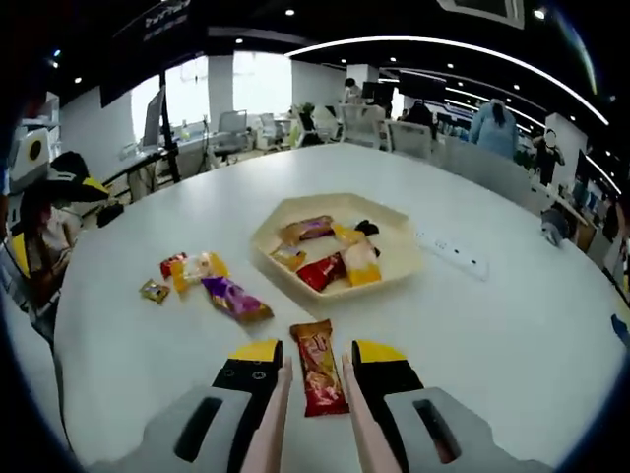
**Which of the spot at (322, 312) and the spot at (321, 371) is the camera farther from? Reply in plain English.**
That's the spot at (322, 312).

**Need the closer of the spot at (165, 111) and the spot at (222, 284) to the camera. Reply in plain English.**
Going with the spot at (222, 284).

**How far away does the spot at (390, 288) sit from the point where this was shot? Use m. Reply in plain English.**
It's 0.219 metres away.

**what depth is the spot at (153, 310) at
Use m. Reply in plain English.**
I'd estimate 0.172 metres.

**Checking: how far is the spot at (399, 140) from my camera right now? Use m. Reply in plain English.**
The depth is 1.553 metres.

